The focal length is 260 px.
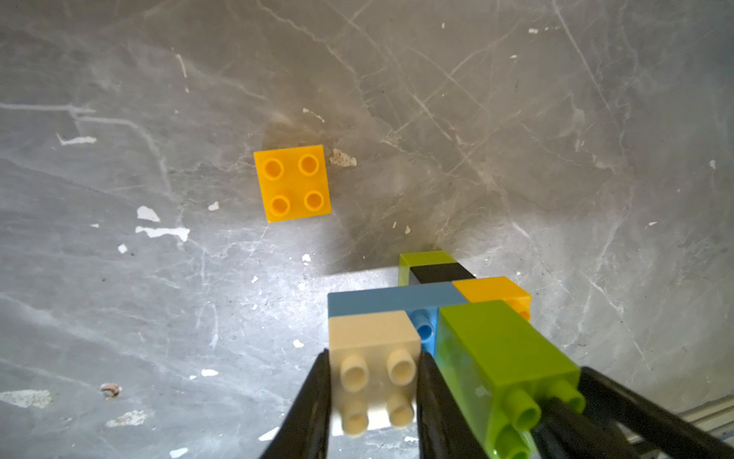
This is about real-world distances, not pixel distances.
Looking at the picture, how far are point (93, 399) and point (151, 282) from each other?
0.077m

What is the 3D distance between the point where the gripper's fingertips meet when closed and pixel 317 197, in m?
0.074

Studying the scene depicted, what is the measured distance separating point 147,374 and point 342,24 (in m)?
0.211

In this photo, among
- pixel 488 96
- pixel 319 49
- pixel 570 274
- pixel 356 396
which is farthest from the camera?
pixel 570 274

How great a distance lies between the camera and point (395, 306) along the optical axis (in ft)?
0.364

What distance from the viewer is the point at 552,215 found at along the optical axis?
0.613ft

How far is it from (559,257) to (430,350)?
0.500ft

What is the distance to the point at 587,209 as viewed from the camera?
193mm

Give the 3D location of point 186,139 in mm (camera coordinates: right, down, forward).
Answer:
(-88, -39, 124)

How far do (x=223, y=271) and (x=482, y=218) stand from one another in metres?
0.164

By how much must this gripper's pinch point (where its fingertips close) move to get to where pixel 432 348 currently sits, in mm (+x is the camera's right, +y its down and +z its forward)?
(28, 0, 17)

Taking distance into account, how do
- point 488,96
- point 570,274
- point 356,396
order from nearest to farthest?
point 356,396, point 488,96, point 570,274

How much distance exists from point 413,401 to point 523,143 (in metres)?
0.157

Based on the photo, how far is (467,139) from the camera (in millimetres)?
157

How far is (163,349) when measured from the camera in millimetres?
147

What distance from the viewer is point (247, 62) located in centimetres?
12.2

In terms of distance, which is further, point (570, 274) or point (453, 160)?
point (570, 274)

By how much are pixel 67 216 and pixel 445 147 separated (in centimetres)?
19.7

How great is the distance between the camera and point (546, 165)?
0.175 metres

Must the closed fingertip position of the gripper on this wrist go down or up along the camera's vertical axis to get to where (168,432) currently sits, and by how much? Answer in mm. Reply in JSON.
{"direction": "down", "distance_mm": 73}

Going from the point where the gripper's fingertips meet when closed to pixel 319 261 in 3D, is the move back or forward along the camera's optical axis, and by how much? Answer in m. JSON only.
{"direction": "forward", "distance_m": 0.060}

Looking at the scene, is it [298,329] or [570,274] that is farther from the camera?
[570,274]

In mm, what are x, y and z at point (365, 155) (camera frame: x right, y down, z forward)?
(-2, -37, 145)

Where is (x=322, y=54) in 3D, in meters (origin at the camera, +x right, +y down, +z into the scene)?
(-0.023, -0.080, 0.128)

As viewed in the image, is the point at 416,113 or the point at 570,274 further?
the point at 570,274

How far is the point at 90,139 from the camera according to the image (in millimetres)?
116

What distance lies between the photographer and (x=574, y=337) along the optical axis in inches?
8.98
